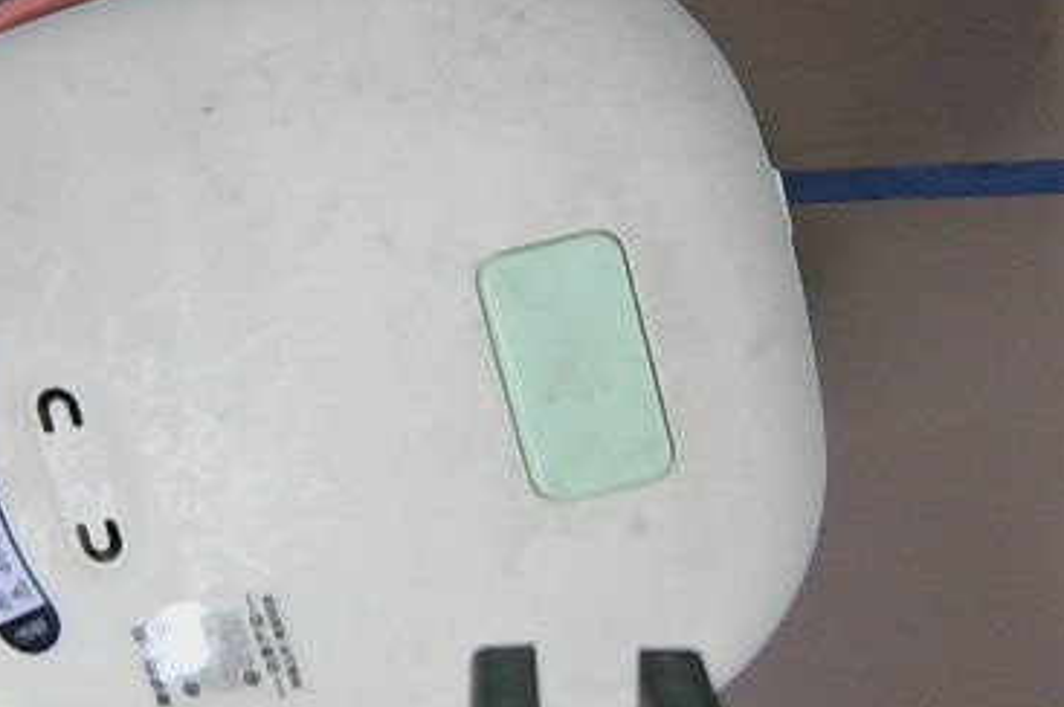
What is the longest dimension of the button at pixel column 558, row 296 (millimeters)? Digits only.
45
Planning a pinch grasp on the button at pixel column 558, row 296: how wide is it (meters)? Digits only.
0.025
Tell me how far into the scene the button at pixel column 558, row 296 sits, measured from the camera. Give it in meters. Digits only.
0.227
